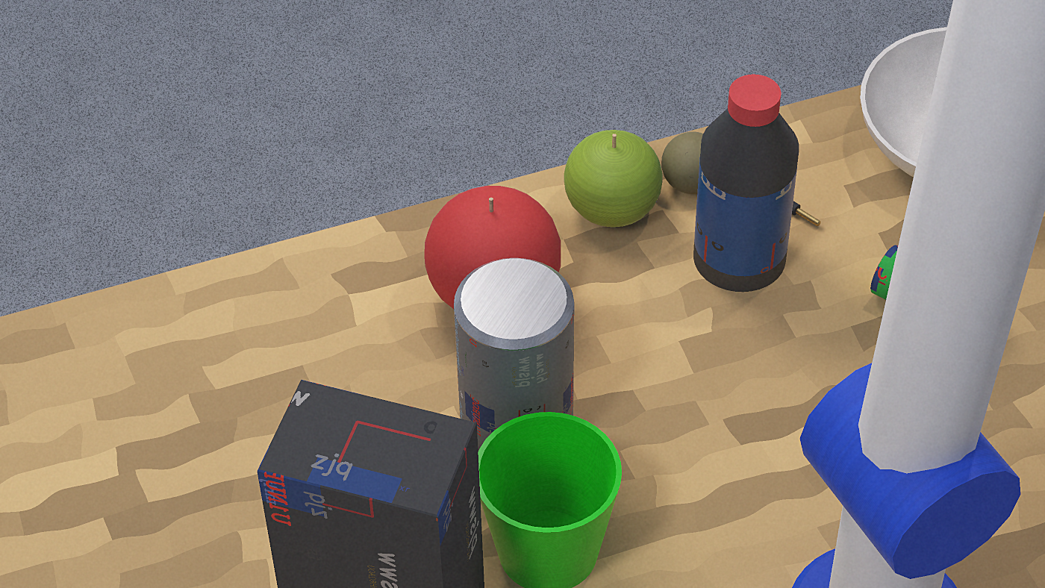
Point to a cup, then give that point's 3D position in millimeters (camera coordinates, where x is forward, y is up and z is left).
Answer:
(548,492), at (1253, -112, -15)

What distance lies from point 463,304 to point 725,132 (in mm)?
200

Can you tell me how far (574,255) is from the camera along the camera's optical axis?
4.572 ft

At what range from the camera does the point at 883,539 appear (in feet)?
3.434

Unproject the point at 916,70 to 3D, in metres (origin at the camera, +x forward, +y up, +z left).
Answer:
(1.471, 0.148, -0.262)

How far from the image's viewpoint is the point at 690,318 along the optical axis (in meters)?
1.359

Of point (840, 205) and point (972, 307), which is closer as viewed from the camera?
point (972, 307)

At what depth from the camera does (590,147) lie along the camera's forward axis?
4.523 ft

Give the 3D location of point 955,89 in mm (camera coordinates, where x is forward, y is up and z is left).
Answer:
(871, 81, -170)

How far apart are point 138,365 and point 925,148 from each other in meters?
0.595

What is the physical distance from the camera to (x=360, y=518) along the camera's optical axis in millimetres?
1091

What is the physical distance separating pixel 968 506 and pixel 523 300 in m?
0.284

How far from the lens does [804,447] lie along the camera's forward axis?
109.1 centimetres

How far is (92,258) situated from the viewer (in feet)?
8.737

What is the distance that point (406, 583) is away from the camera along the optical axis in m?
1.124

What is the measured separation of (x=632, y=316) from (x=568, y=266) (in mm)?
57

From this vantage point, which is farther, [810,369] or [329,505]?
[810,369]

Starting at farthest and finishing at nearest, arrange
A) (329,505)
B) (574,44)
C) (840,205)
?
(574,44) > (840,205) > (329,505)
